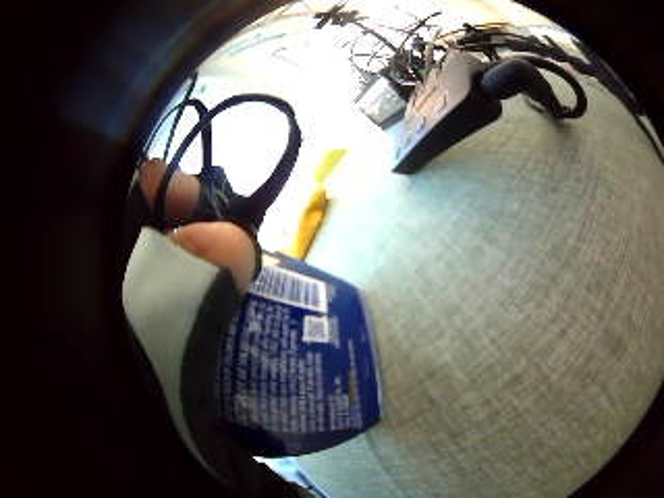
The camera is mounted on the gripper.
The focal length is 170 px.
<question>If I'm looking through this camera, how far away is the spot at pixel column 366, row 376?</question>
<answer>5.9 centimetres</answer>
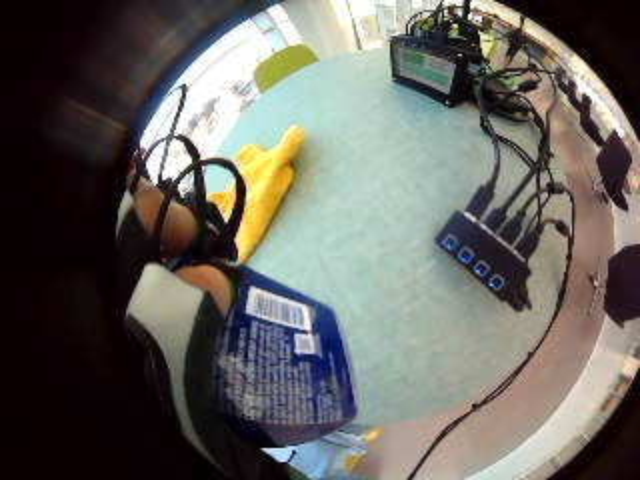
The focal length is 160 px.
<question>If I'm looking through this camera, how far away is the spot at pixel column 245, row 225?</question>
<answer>19.2 centimetres</answer>
